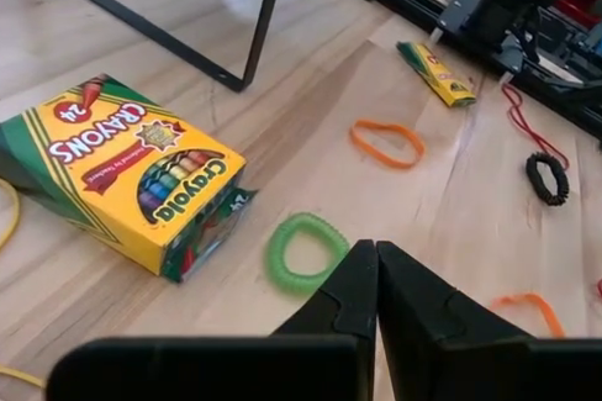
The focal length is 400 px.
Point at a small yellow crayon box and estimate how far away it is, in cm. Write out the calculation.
Pixel: (450, 89)
Endpoints: (402, 42), (466, 105)
Size in pixels = sqrt((466 - 402)^2 + (105 - 42)^2) = 90 px
Real size: about 10.3 cm
Distance = focal length * real size / size in pixels = 400 * 10.3 / 90 = 45.8 cm
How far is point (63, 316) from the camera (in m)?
0.166
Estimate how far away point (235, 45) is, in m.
0.341
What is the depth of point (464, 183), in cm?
34.1
